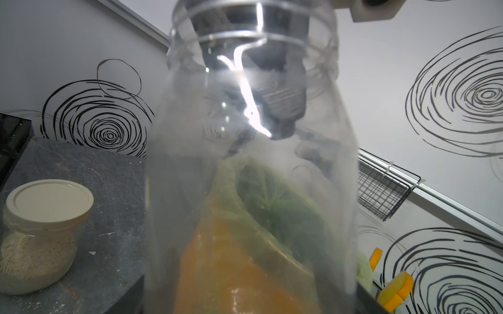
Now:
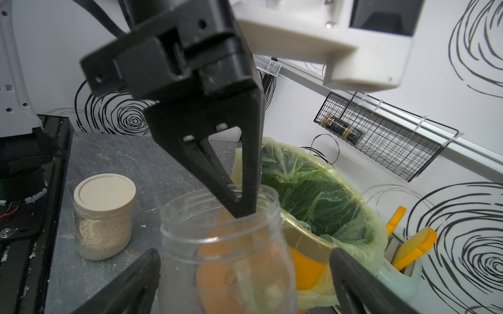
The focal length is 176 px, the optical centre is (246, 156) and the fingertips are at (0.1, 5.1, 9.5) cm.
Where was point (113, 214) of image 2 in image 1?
[54, 228]
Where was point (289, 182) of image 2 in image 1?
[270, 209]
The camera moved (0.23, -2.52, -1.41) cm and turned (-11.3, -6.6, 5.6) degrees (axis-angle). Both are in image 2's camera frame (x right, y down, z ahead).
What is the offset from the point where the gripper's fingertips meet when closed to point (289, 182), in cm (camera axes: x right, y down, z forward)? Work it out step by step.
Same point in image 1: (270, 209)
Lens distortion: small, but non-square pixels can throw off triangulation
Estimated depth ≈ 33.7 cm
Right of the camera ≈ 8.4 cm
Down from the camera ≈ 4.7 cm
From the fingertips = (right, down, depth) - fingertips = (8.4, 4.7, 33.7) - (0.1, 5.1, 9.5) = (8.3, -0.4, 24.2) cm
Would the fingertips close on that exact spot? no
